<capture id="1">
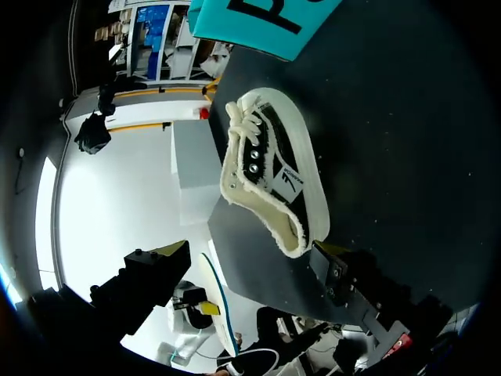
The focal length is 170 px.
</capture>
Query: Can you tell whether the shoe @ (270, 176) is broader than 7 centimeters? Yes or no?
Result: yes
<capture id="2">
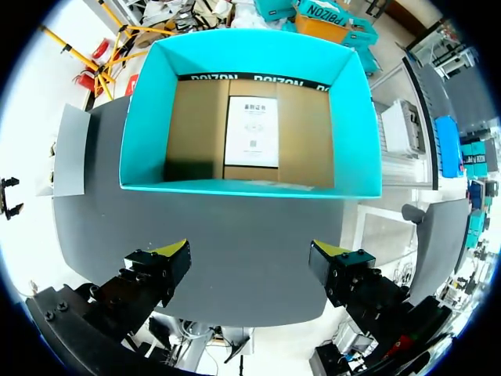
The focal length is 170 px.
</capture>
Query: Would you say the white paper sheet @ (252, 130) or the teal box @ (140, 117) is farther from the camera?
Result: the white paper sheet
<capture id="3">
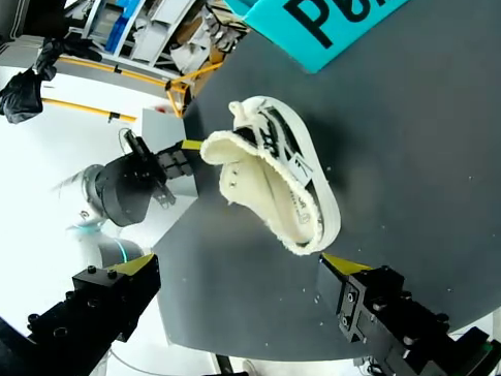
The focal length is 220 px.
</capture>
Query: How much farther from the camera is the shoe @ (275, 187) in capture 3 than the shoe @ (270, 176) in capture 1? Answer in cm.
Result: 7.9 centimeters
